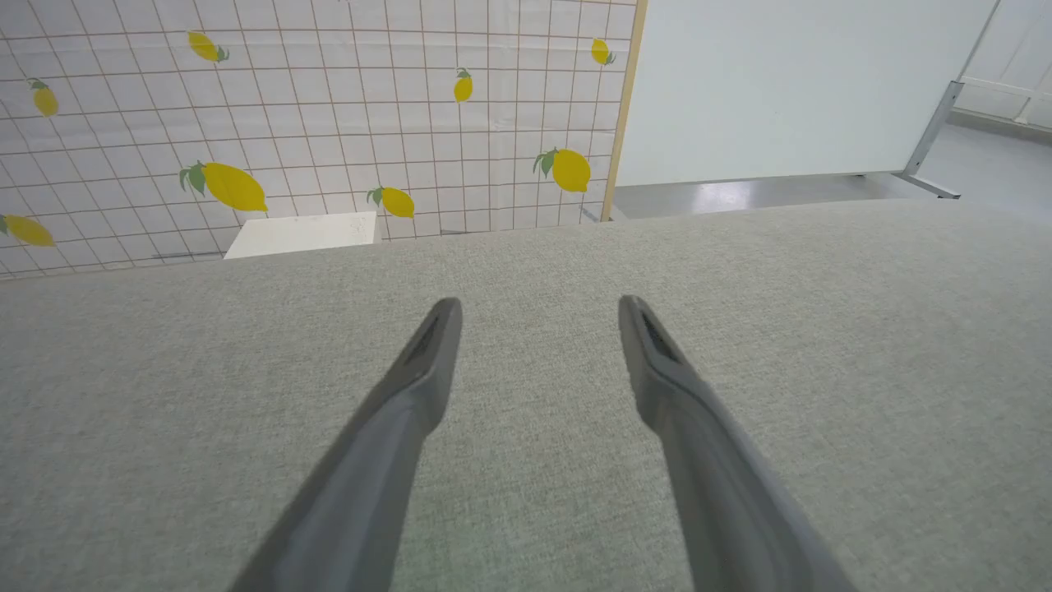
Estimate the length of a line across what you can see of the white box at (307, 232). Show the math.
Real size ≈ 23.2 cm
Edge pixels: (234, 240), (376, 225)
Size in the image = √((376 − 234)² + (240 − 225)²) = 143 px
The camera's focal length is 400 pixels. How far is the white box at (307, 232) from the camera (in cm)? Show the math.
Distance from the camera = focal length × real size ÷ size in the image = 400 × 23.2 ÷ 143 = 64.9 cm
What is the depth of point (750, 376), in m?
0.18
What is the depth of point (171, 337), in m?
0.19
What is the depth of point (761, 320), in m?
0.21
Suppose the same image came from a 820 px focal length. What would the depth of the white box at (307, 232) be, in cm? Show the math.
Distance from the camera = focal length × real size ÷ size in the image = 820 × 23.2 ÷ 143 = 133.0 cm
